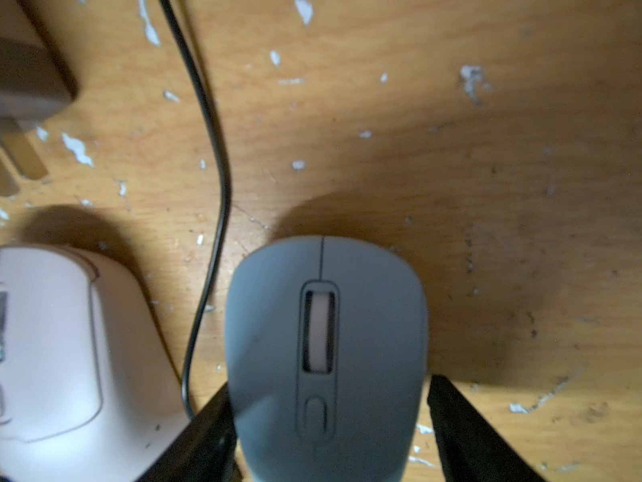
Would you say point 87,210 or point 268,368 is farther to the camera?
point 87,210

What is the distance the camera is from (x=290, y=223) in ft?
0.289

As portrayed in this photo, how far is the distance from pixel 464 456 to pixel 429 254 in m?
0.054

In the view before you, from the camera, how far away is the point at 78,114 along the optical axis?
0.086 meters

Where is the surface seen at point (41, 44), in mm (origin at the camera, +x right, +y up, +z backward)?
(-77, 50, -76)

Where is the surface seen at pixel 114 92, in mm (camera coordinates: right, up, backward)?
(-62, 41, -82)

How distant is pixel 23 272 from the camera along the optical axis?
3.27 inches

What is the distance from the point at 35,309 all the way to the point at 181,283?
1.50 inches

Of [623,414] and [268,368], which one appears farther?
[623,414]

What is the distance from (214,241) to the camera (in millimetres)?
94

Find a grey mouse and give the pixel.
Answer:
(372, 333)

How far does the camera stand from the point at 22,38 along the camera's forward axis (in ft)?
0.234

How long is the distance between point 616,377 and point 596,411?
0.051 feet

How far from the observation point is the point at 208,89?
0.078 m

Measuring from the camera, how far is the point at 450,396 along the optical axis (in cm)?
8.3

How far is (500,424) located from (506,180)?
0.090 meters

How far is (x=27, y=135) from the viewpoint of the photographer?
90mm
